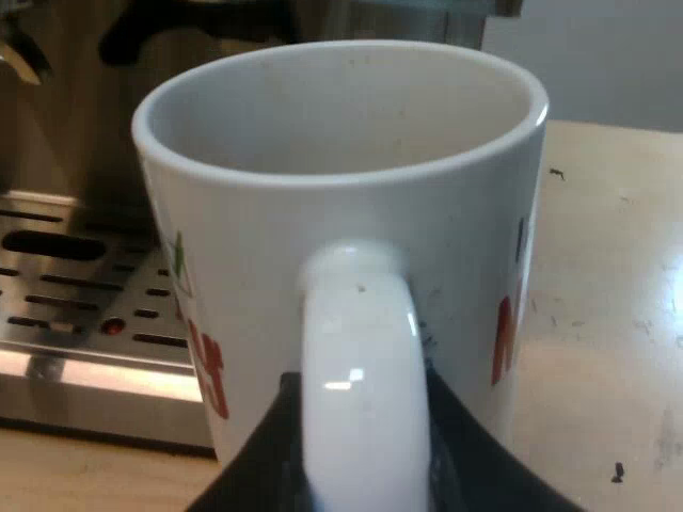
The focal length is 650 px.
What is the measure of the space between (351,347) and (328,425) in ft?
0.040

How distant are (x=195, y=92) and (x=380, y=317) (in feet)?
0.284

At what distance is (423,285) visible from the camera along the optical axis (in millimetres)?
124

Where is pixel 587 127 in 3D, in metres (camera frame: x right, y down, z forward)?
(0.235, -0.140, 0.655)

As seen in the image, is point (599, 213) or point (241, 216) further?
point (599, 213)

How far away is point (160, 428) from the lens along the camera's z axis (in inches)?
12.27

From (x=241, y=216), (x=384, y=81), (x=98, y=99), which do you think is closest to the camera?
(x=241, y=216)

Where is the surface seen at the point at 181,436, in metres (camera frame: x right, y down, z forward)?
(-0.081, 0.081, 0.314)

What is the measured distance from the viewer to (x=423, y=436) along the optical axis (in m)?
0.084

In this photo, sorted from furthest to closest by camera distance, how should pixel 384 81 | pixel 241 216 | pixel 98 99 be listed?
pixel 98 99
pixel 384 81
pixel 241 216

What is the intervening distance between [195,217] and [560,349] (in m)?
0.337

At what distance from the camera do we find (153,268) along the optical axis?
35.8cm

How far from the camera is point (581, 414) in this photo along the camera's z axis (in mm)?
370

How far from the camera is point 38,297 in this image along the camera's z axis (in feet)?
1.100

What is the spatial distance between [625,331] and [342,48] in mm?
332

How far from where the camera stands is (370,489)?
7.9cm

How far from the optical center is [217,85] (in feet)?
0.524

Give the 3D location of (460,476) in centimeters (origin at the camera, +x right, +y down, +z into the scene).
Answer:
(1.2, 2.4, 7.4)

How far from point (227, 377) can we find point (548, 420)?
10.59 inches

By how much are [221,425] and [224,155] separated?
6.6cm

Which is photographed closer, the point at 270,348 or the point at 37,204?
the point at 270,348

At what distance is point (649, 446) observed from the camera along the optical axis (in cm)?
35.6

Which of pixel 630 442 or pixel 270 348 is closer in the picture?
pixel 270 348
